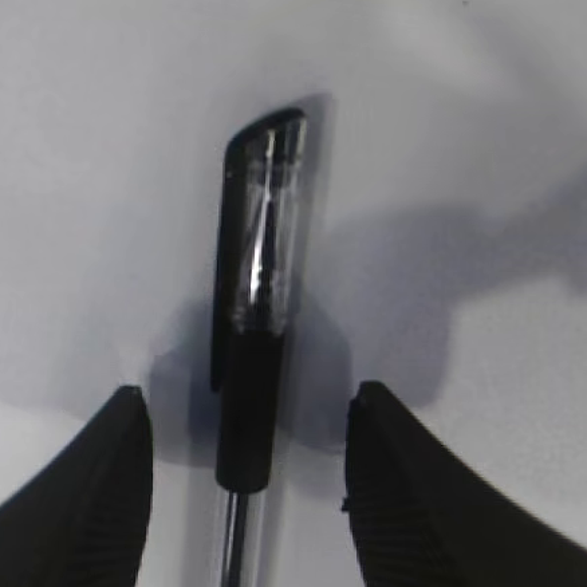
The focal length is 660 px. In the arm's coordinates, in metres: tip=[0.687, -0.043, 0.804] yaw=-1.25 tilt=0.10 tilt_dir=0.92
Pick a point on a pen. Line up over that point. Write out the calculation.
Pen: pixel (255, 358)
Spot straight below the gripper: (244, 403)
Error right in the image ≈ 0.002 m
Error up in the image ≈ 0.012 m
Image right, in the arm's axes = (cos(yaw), sin(yaw)) = (cos(-1.25), sin(-1.25)) = (0.315, -0.949)
Image up, in the arm's axes = (-sin(yaw), cos(yaw)) = (0.949, 0.315)
Move = error right × image right + error up × image up = 0.002 × (0.315, -0.949) + 0.012 × (0.949, 0.315) = (0.012, 0.002) m
Goal = tip + move = (0.687, -0.043) + (0.012, 0.002) = (0.699, -0.041) m
Distance to move = √(0.012² + 0.002²) = 0.012 m
Lined up to begin with (within 0.02 m)? 0.012 < 0.02, so yes
